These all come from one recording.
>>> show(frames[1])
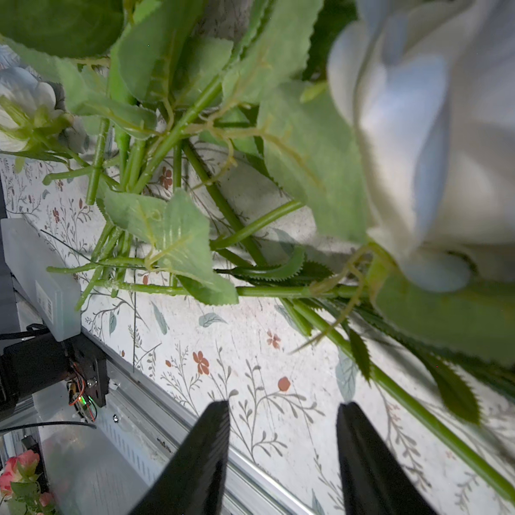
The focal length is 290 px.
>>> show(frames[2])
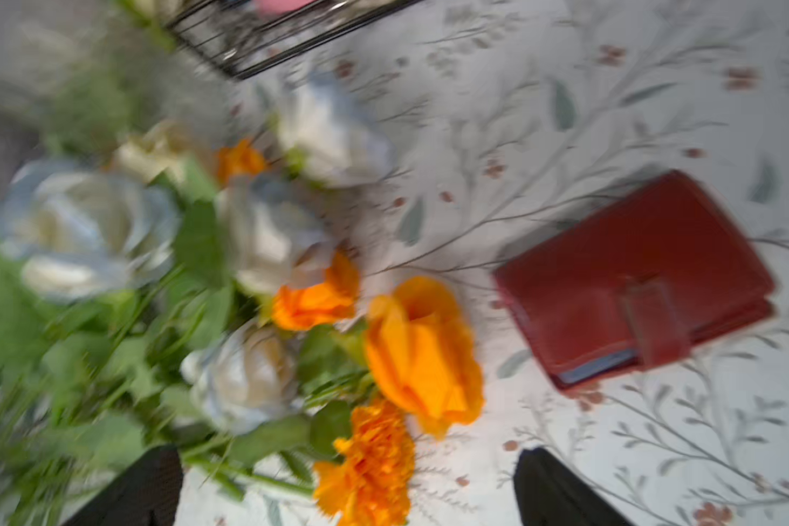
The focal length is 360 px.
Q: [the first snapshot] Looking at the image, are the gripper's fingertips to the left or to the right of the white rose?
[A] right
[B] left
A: [A]
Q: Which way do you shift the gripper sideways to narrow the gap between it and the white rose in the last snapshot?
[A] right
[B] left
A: [B]
